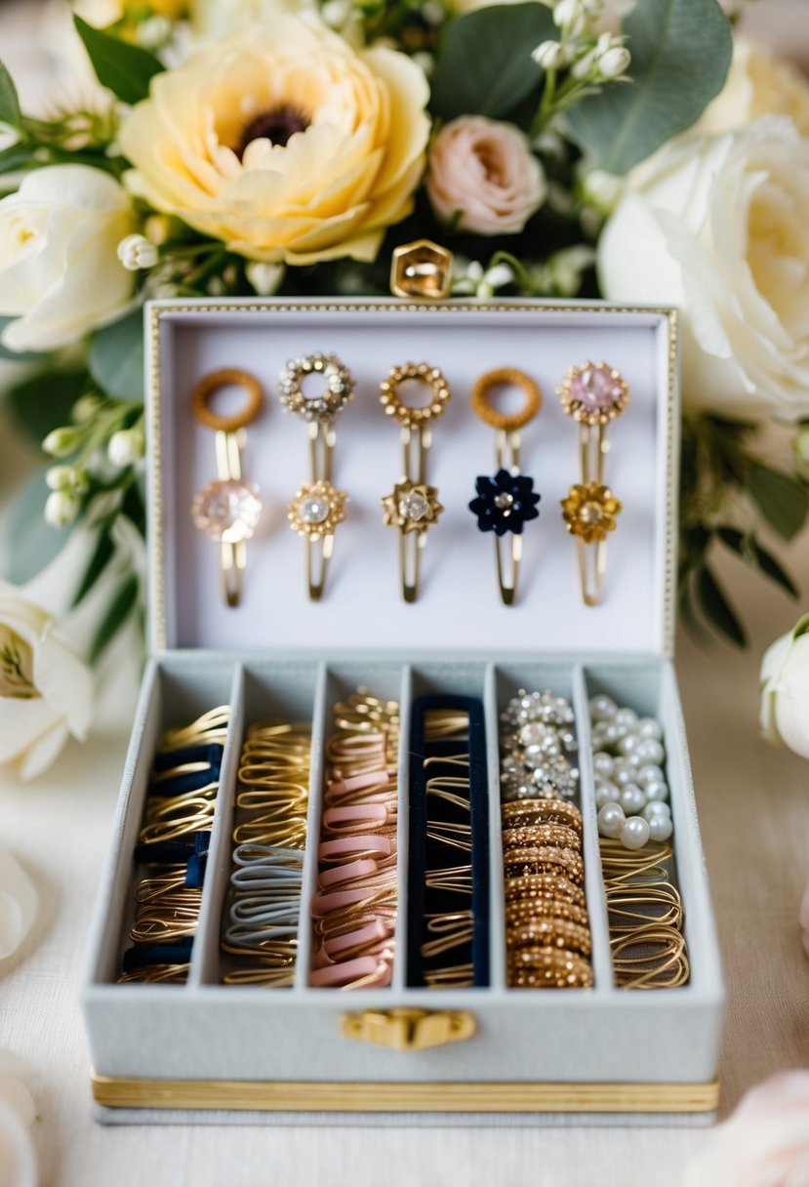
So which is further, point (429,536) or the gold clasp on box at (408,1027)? Point (429,536)
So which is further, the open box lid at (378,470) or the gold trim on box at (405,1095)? The open box lid
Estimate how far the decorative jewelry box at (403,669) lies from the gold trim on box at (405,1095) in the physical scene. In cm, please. ~13.9 cm
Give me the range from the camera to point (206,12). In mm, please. ~584 mm
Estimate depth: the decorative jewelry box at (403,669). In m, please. ~0.541 m
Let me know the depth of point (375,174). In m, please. ~0.525 m
